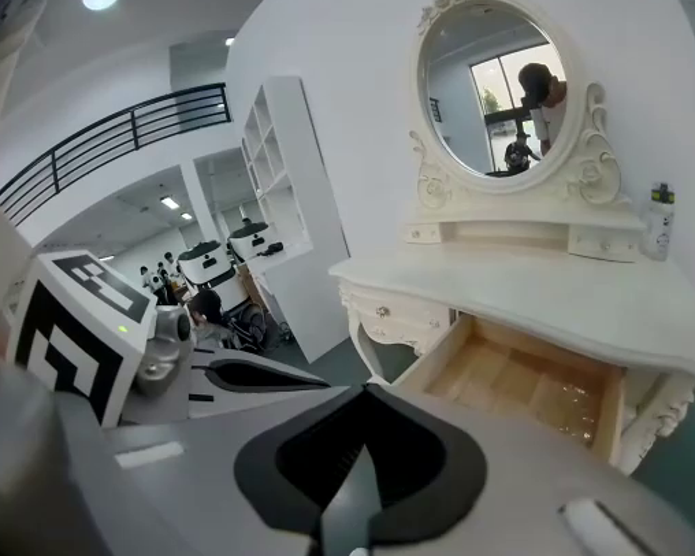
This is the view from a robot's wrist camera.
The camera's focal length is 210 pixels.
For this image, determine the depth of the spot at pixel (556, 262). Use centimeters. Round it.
33
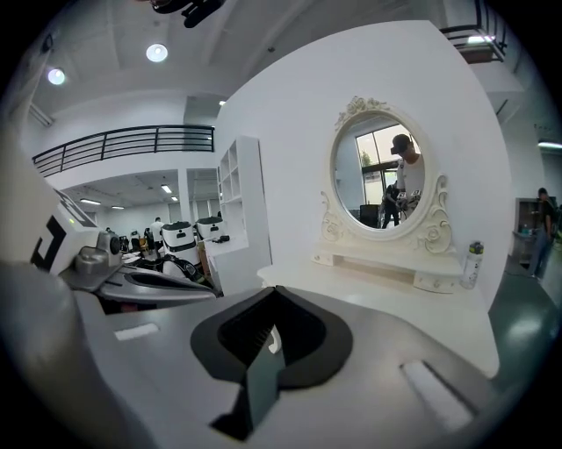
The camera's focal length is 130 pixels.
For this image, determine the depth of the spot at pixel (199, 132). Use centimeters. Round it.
290
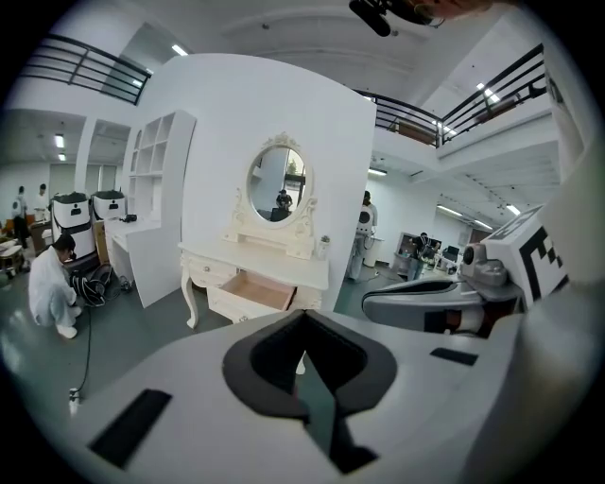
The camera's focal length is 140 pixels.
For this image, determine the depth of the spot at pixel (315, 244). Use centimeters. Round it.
102
